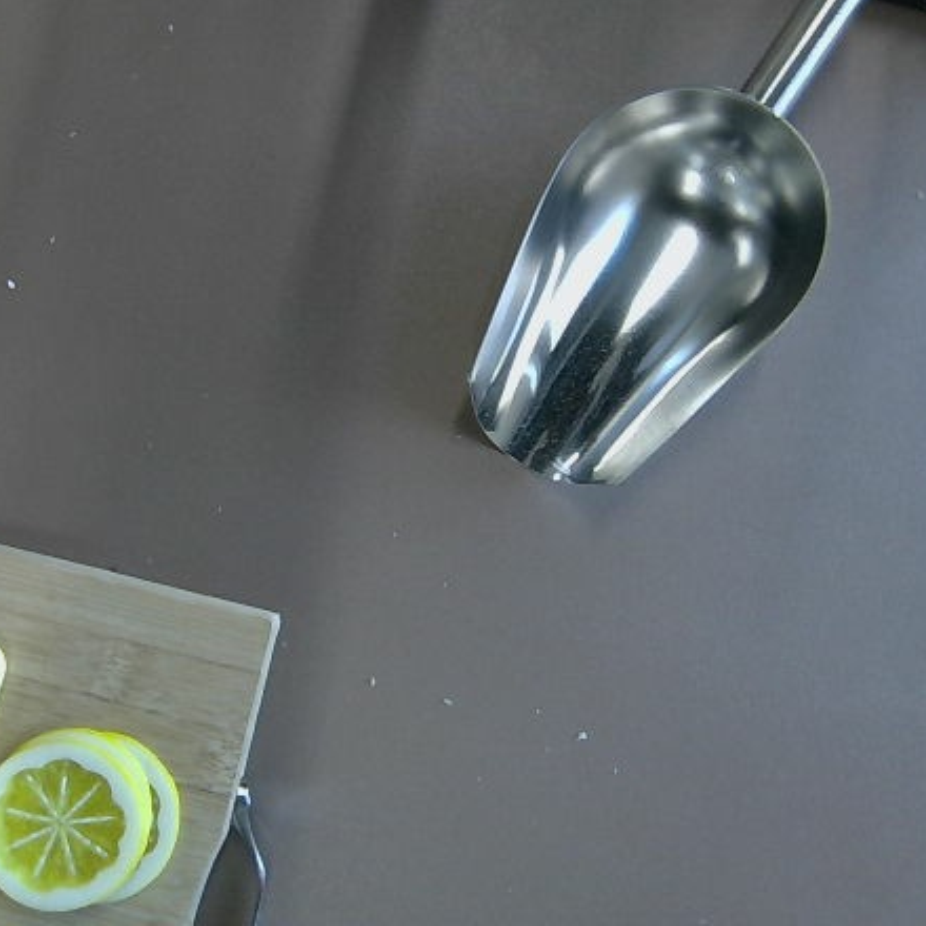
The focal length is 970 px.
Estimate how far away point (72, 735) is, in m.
0.339
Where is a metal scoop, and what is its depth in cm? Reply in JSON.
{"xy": [674, 243], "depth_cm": 35.1}
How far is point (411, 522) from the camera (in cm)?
37.0
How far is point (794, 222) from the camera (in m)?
0.339
